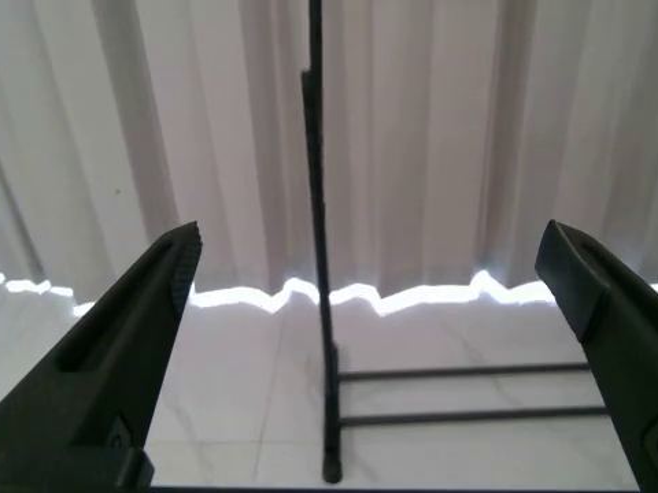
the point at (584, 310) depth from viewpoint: 0.18 m
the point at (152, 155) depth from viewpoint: 1.30 m
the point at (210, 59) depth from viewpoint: 1.16 m
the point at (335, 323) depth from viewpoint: 1.33 m
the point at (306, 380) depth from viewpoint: 1.14 m
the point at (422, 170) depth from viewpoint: 1.29 m
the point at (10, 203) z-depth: 1.40 m
